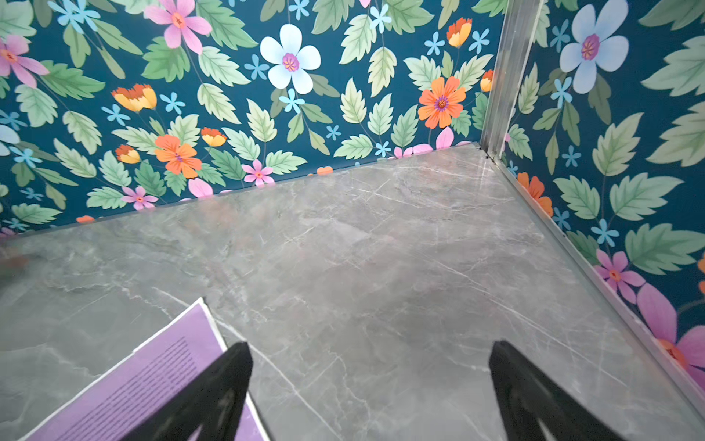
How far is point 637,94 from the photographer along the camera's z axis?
0.810 feet

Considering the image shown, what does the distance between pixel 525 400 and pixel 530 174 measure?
427mm

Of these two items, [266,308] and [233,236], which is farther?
[233,236]

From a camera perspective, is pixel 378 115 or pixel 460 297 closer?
pixel 460 297

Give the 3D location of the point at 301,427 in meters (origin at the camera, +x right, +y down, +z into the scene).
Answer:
(-0.057, 0.183, 0.226)

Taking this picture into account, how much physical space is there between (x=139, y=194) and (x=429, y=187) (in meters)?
0.564

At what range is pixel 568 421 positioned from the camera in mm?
60

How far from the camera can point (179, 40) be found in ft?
1.138

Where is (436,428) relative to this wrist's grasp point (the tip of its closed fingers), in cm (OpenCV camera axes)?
(6.3, 12.2, 11.8)

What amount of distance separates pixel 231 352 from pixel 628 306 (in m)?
0.424

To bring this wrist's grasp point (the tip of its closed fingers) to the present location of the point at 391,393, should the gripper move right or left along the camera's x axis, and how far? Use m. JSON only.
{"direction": "right", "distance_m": 0.026}

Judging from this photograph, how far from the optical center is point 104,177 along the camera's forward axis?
46.1cm

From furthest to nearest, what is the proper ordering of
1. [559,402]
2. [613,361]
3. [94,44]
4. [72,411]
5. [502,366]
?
[94,44] > [72,411] > [613,361] > [502,366] > [559,402]

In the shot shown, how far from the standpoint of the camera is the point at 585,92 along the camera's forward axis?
0.980 ft

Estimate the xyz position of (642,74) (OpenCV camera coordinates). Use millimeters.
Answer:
(274, -128, 240)

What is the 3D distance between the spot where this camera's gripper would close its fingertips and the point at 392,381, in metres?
0.179

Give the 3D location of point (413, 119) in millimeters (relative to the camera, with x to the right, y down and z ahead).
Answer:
(91, -159, 444)

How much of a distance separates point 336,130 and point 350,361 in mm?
344

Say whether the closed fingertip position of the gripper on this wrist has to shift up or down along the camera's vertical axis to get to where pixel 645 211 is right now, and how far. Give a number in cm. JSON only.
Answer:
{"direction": "up", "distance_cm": 5.3}

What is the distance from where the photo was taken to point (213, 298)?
1.089 ft

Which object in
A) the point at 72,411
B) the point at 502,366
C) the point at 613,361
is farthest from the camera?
the point at 72,411

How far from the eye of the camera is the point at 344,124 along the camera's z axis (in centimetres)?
44.0

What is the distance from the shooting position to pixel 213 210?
461 millimetres

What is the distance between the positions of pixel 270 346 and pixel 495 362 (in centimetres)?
25.6

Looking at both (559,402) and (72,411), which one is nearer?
(559,402)

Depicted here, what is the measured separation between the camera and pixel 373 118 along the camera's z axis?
43.7 centimetres

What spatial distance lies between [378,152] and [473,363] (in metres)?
0.355
